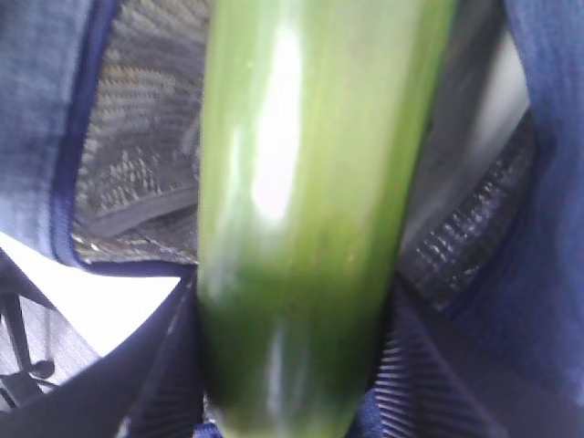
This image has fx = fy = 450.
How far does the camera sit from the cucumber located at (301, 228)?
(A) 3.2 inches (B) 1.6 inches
(A) 3.2 inches
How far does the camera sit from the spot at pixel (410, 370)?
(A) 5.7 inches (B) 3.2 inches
(B) 3.2 inches
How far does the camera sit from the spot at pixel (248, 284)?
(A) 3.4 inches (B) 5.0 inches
(A) 3.4 inches
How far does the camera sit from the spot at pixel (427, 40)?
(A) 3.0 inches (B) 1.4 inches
(A) 3.0 inches
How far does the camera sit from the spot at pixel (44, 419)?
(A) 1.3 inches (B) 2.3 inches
(B) 2.3 inches
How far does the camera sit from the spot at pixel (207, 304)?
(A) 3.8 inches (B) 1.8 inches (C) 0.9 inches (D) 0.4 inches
(A) 3.8 inches
